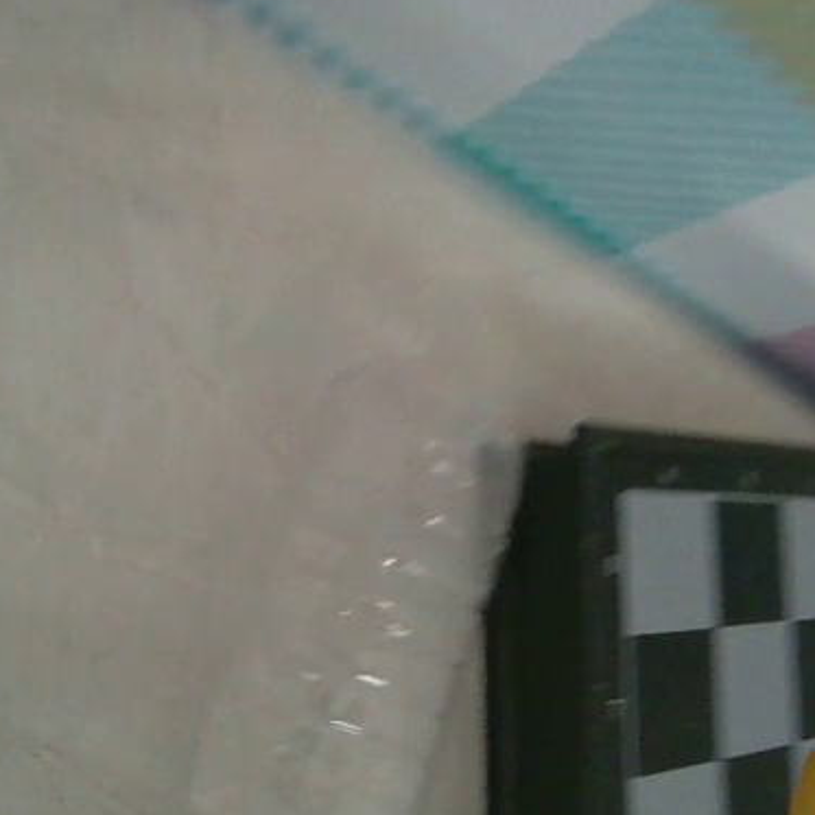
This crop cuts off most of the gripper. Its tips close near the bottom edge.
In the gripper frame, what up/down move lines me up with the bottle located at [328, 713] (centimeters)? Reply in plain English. For the arm to point straight at the bottle located at [328, 713], its up/down shift in the gripper frame is 8.8cm down.
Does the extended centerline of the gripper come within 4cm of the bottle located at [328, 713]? No
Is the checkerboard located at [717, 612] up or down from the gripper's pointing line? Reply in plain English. To aim directly at the checkerboard located at [717, 612], the end effector must shift, in its own frame, down.
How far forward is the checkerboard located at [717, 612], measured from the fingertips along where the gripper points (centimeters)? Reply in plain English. The approach-axis offset between the TCP and the checkerboard located at [717, 612] is 14.9cm.
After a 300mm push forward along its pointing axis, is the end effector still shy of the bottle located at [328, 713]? No
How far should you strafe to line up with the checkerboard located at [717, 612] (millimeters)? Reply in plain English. Centering the tool tip on the checkerboard located at [717, 612] calls for a sideways translation of 112mm right.
